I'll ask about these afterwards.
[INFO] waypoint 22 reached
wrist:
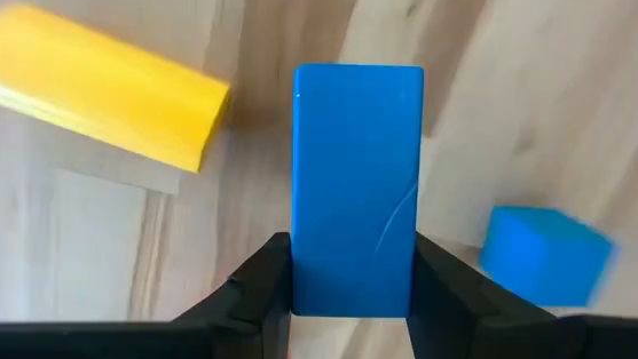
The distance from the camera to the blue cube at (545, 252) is 13.7 cm.
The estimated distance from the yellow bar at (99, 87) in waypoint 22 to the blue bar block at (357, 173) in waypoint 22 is 7.9 cm.
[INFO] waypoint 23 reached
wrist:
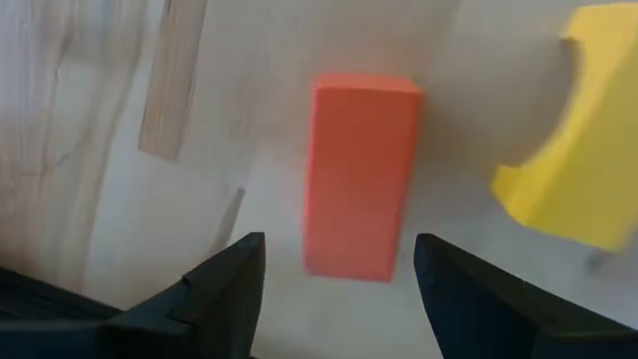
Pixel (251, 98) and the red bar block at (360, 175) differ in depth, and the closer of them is the red bar block at (360, 175).
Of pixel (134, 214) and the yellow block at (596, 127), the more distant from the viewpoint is pixel (134, 214).
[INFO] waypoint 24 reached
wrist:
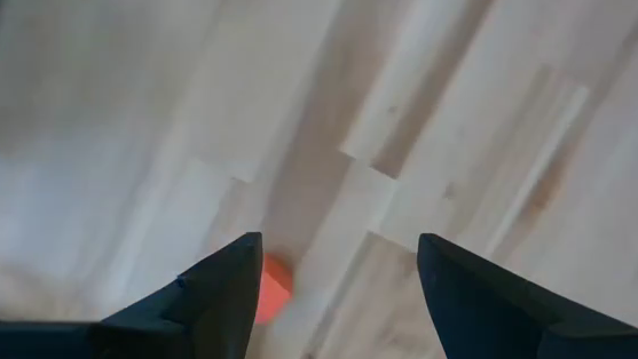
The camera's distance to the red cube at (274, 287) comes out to 23.4 cm.
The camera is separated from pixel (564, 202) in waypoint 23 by 10.6 cm.
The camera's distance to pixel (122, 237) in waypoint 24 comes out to 25.5 cm.
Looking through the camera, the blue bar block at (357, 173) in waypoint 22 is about 8.3 cm away.
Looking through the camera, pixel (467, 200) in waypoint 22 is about 16.0 cm away.
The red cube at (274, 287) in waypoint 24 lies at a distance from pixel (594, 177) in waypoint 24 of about 23.4 cm.
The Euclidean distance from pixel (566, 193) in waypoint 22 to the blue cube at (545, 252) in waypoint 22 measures 4.4 cm.
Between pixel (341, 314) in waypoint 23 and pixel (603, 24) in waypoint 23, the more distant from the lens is pixel (341, 314) in waypoint 23.
